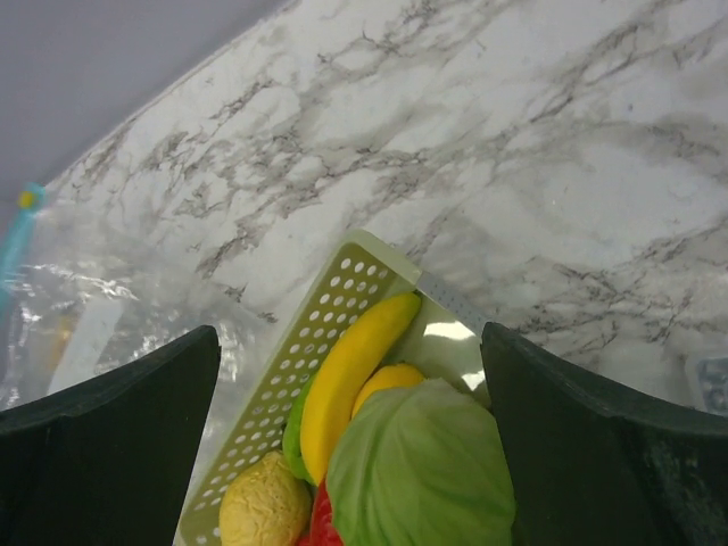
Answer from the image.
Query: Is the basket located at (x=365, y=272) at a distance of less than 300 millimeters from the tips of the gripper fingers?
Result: yep
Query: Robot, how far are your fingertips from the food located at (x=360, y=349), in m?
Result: Around 0.169 meters, I'd say.
